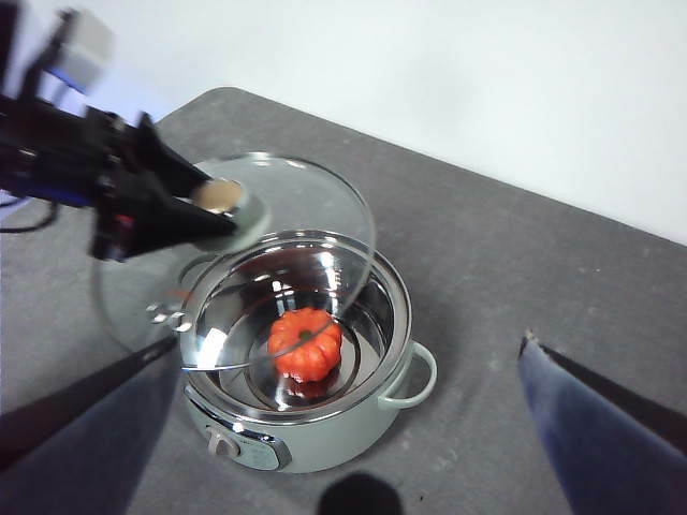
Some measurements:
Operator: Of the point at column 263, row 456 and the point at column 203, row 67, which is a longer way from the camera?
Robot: the point at column 203, row 67
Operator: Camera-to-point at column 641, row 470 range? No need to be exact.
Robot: around 0.09 metres
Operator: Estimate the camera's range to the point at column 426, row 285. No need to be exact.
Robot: around 0.69 metres
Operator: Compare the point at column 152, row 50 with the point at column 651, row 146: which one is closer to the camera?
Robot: the point at column 651, row 146
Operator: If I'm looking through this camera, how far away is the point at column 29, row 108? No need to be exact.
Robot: around 0.32 metres
